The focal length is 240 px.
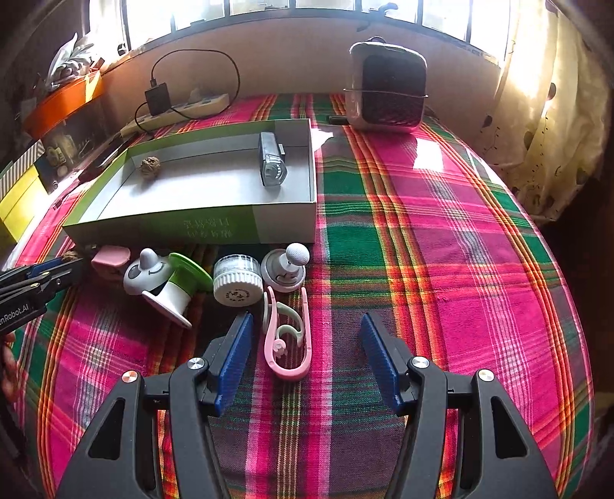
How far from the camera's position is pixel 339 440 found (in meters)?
0.09

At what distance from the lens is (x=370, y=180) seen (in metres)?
0.21

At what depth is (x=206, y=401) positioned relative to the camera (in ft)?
0.20

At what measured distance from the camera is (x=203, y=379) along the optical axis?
0.229 ft

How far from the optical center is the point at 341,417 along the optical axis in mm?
94

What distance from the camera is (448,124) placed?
18.25 inches

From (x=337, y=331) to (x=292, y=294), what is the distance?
0.03 meters

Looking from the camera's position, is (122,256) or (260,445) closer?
(260,445)

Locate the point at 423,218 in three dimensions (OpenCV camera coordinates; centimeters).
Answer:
(9.7, -3.2, 17.6)

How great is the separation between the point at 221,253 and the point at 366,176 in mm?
150

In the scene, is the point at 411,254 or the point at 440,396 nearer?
the point at 440,396

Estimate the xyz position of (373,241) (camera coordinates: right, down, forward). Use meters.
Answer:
(0.048, -0.011, 0.161)

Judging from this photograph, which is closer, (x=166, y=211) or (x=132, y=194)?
(x=166, y=211)

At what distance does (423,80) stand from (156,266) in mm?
358

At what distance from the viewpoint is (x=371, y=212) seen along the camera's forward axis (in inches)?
7.02

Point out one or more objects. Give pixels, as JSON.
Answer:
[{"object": "pink plastic clip", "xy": [287, 338]}]

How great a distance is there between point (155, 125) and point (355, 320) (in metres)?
0.51

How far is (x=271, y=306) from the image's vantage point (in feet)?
0.39
